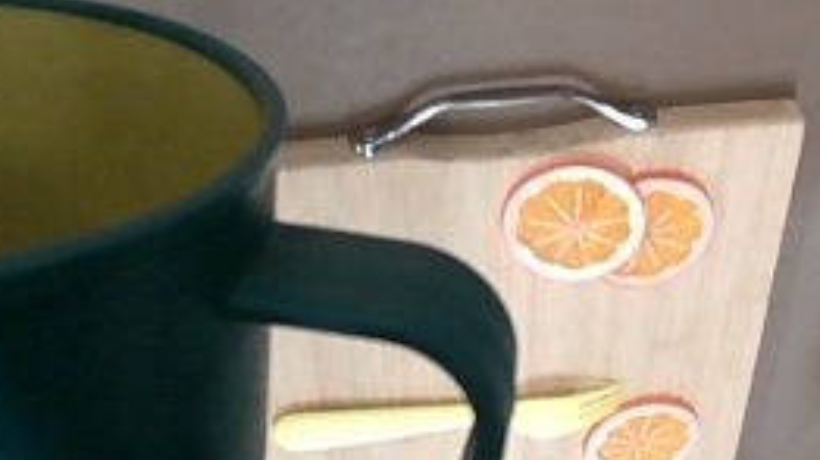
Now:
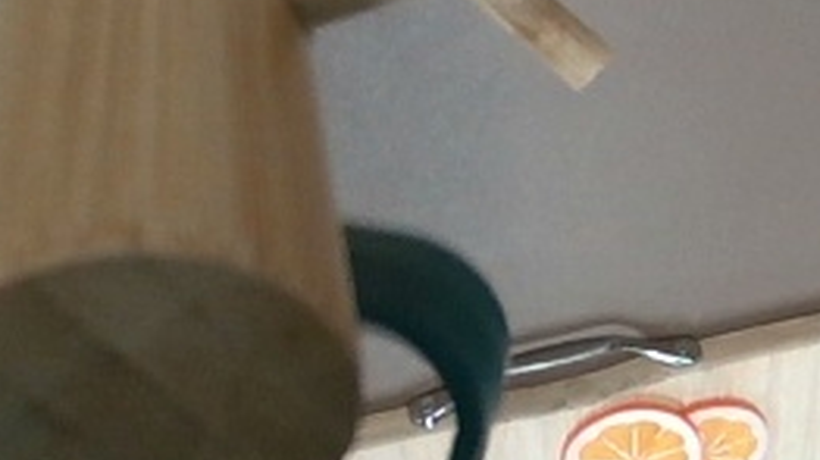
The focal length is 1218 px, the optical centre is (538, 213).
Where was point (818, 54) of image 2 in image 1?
out of view
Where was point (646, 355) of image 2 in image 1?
[600, 112]
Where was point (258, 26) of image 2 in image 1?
moved
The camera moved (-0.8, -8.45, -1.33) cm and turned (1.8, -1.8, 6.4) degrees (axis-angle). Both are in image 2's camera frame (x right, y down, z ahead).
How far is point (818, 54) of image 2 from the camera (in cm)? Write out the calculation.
Match in image 1: out of view, so can't triangulate
Estimated depth ≈ 42.7 cm
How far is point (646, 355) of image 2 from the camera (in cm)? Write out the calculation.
Match in image 1: (600, 112)
Lens distortion: small
Corrected for the turn = (600, 112) rotated by (-1.8, 1.8, -6.4) degrees = (629, 142)
Parallax in y = 142 − 355 = -213 px
Pixels from centre = 142 − 213 = -71 px
Depth = (focal length × move down − pixels from centre × move ahead) / parallax = (1218 × (-8.45) − (-71) × (-1.33)) / (-213) = (-10292.1 − 94.43) / (-213) = -10386.53 / (-213) = 48.8 cm
